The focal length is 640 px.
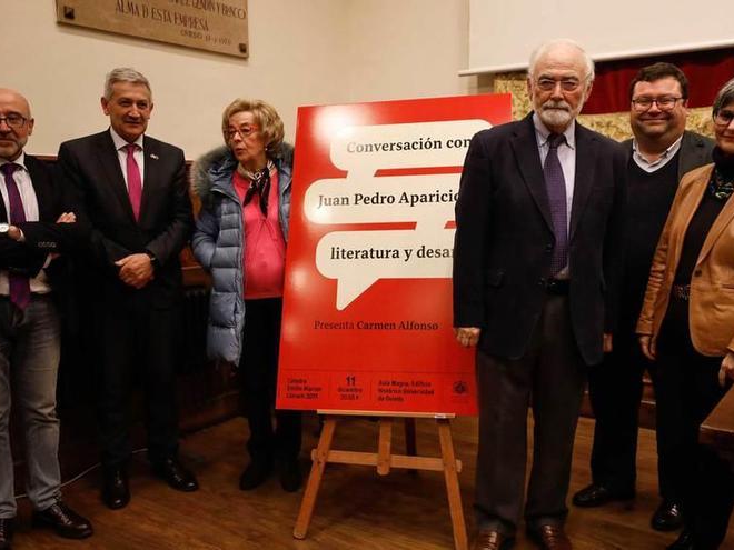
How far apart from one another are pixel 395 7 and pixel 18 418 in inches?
124

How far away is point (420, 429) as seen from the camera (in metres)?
3.18

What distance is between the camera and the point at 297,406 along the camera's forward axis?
217 cm

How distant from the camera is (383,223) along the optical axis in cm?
215

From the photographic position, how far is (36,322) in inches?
82.7

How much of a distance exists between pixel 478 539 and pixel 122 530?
1.25 metres

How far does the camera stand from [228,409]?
3.40 m

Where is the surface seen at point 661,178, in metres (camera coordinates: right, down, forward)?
(1.02, -0.33, 2.18)

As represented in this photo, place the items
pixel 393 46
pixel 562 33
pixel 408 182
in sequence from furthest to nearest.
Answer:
pixel 393 46
pixel 562 33
pixel 408 182

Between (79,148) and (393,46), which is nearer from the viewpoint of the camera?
(79,148)

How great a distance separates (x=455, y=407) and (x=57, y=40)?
86.4 inches

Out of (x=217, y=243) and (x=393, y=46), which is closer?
(x=217, y=243)

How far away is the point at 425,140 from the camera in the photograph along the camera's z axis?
2.14 m

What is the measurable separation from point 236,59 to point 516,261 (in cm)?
235

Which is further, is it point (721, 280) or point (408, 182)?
point (408, 182)

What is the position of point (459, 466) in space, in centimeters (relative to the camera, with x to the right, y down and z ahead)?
(30, 62, 205)

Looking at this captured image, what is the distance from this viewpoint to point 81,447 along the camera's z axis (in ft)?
8.96

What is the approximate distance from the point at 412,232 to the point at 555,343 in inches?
23.2

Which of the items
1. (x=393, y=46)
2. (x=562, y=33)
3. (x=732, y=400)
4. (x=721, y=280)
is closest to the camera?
(x=732, y=400)

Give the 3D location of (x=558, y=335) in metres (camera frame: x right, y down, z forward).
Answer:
(0.57, 0.18, 1.87)

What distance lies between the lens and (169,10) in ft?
10.1

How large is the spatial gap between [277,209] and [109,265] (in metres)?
0.63

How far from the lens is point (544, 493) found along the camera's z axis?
6.67ft
